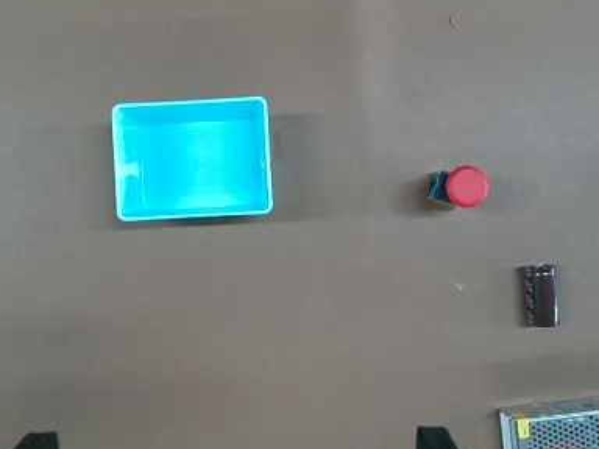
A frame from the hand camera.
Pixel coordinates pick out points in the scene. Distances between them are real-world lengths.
How far is point <326, 258> to point <159, 214>?
=> 6.9 inches
How far is point <85, 307> to point <49, 396>?
=> 3.9 inches
How far is point <495, 136> to point <203, 239>?
=> 12.7 inches
Could you estimate how far point <85, 307> is from the camera?
=> 24.4 inches
I want to know how far point <159, 214> is from the camera.
=> 22.9 inches
Point <203, 239> is how far from the camera?
=> 24.6 inches
Point <49, 396> is how far from the camera?
=> 24.4 inches
